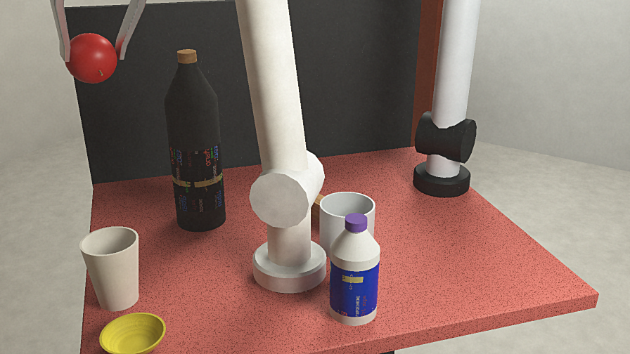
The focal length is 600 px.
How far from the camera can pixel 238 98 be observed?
1.325 meters

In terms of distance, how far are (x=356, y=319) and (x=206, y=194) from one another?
36.0 centimetres

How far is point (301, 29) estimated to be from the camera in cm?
130.1

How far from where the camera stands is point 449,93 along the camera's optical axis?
3.642 feet

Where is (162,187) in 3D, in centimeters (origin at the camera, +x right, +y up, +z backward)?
(-31.1, -2.2, -121.3)

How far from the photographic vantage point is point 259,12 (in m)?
0.743

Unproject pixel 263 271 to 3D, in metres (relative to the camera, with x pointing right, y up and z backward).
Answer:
(-0.077, -0.141, -0.889)

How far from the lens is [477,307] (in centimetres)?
86.5

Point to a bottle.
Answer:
[354,273]

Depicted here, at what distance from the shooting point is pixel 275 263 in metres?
0.902

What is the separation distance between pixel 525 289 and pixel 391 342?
24.0cm

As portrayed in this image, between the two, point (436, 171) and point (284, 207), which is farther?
point (436, 171)

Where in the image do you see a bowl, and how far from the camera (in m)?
[133,333], 0.804 m

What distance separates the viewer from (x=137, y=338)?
79.5cm

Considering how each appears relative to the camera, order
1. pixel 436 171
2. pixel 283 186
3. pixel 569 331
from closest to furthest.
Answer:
pixel 283 186, pixel 436 171, pixel 569 331

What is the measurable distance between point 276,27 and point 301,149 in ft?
0.564

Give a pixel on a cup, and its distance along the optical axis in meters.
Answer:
[112, 267], 0.814 meters

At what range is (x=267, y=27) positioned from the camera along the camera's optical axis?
2.463 ft

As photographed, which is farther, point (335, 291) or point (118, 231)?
point (118, 231)

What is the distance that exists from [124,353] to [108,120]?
65.2 centimetres
